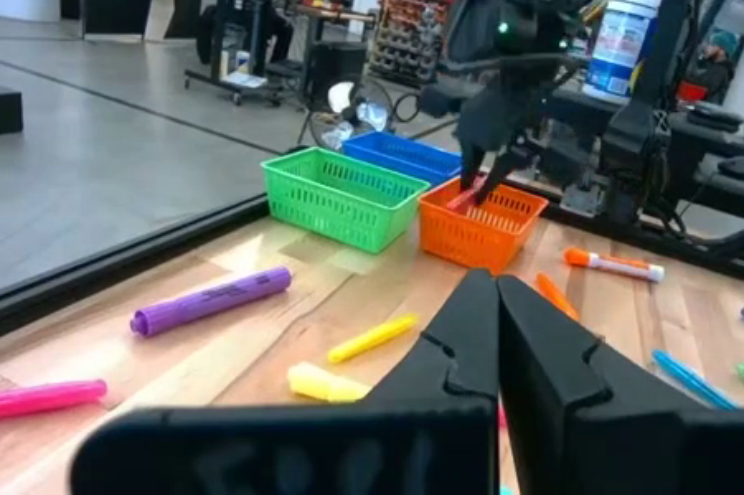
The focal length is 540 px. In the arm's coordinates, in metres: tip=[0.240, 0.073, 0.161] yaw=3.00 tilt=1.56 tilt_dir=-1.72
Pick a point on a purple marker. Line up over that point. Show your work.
Purple marker: at (170, 314)
Going straight down, the gripper lands: below the picture
Error right in the picture ~ -0.137 m
Error up in the picture ~ 0.154 m
Picture right, in the arm's axes = (cos(yaw), sin(yaw)) = (cos(3.00), sin(3.00)) = (-0.990, 0.141)
Picture up, in the arm's axes = (-sin(yaw), cos(yaw)) = (-0.141, -0.990)
Move = error right * picture right + error up * picture up = -0.137 * (-0.990, 0.141) + 0.154 * (-0.141, -0.990) = (0.114, -0.172) m
New position = tip + move = (0.240, 0.073) + (0.114, -0.172) = (0.354, -0.099) m
Length of the move = sqrt(0.114**2 + (-0.172)**2) = 0.206 m
Already lined up (within 0.02 m)? 0.206 >= 0.02, so no
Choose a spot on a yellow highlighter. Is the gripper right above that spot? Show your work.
Yellow highlighter: at (357, 345)
Going straight down, the gripper lands: below the picture
Error right in the picture ~ -0.034 m
Error up in the picture ~ 0.162 m
Picture right, in the arm's axes = (cos(yaw), sin(yaw)) = (cos(3.00), sin(3.00)) = (-0.990, 0.141)
Picture up, in the arm's axes = (-sin(yaw), cos(yaw)) = (-0.141, -0.990)
Move = error right * picture right + error up * picture up = -0.034 * (-0.990, 0.141) + 0.162 * (-0.141, -0.990) = (0.011, -0.165) m
New position = tip + move = (0.240, 0.073) + (0.011, -0.165) = (0.251, -0.092) m
Length of the move = sqrt(0.011**2 + (-0.165)**2) = 0.165 m
Lined up (within 0.02 m)? 0.165 >= 0.02, so no
